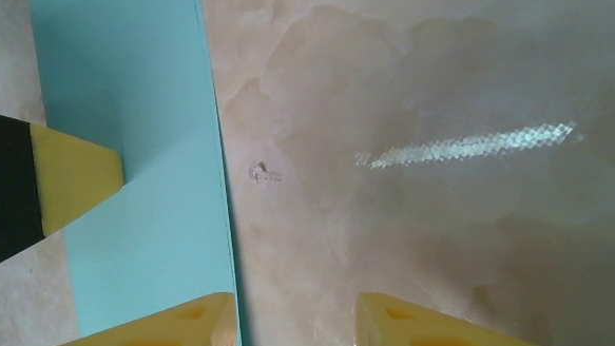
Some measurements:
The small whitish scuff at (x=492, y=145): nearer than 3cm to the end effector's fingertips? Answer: No
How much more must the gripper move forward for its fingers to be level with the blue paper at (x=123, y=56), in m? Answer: 0.12
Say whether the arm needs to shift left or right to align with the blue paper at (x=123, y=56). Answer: left
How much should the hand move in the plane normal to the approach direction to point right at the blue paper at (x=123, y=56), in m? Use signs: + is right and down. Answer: -0.08, -0.03
